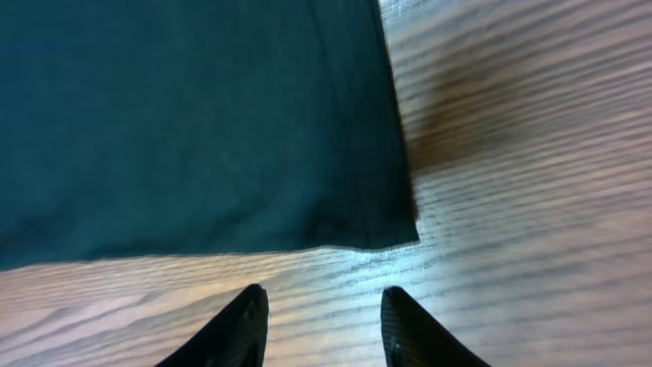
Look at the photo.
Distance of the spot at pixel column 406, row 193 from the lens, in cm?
12.3 cm
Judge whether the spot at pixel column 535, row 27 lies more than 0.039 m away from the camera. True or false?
true
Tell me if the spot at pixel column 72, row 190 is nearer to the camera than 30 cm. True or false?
true
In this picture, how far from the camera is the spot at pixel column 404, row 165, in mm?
119 mm
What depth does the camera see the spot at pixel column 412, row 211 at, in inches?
4.9 in
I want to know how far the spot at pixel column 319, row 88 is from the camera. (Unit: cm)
11.4 cm
